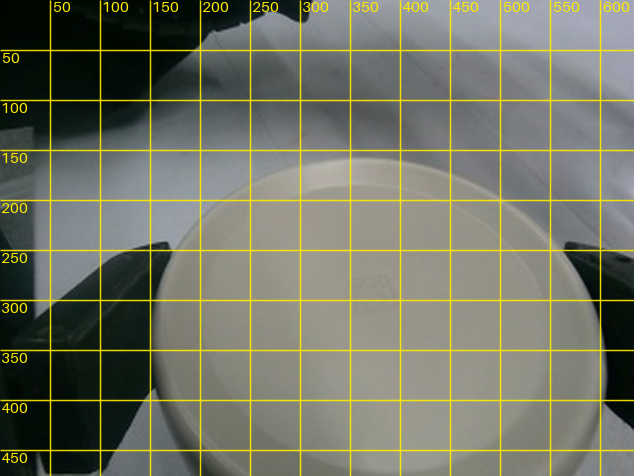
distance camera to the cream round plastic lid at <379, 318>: 0.074 metres
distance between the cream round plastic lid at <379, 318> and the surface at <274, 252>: 0.023 metres
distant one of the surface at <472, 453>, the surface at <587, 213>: the surface at <587, 213>
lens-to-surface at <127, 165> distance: 0.197 metres
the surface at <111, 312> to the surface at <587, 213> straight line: 0.171 metres
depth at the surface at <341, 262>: 0.081 metres
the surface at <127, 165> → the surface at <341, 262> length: 0.153 metres
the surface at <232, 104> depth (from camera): 0.221 metres
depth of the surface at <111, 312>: 0.068 metres
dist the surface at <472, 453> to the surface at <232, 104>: 0.199 metres
